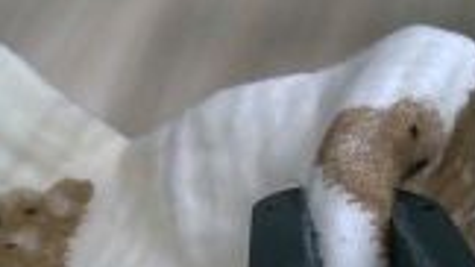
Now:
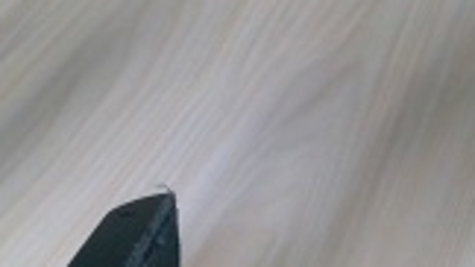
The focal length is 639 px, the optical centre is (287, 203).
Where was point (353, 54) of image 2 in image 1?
hidden
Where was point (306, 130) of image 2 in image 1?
out of view
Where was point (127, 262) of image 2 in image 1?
on the gripper
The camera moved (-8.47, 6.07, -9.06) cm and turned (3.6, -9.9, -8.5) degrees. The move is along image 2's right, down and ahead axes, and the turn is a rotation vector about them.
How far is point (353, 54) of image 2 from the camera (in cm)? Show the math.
Same point in image 1: hidden, so can't triangulate
Depth by eye ≈ 37.5 cm
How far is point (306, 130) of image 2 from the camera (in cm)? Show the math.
Same point in image 1: out of view, so can't triangulate
Depth by eye ≈ 34.3 cm
